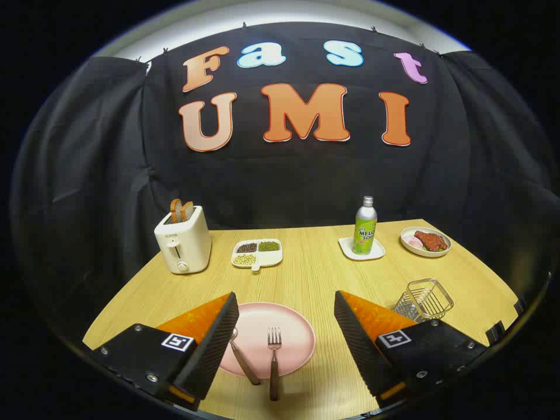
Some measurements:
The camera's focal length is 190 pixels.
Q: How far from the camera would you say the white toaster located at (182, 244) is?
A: Roughly 44.4 cm.
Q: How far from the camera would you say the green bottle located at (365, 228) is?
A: Roughly 48.5 cm.
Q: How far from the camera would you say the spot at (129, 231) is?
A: Roughly 73.0 cm.
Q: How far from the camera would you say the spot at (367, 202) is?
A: Roughly 47.9 cm.
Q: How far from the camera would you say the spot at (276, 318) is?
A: Roughly 31.3 cm.
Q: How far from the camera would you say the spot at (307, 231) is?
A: Roughly 72.5 cm.
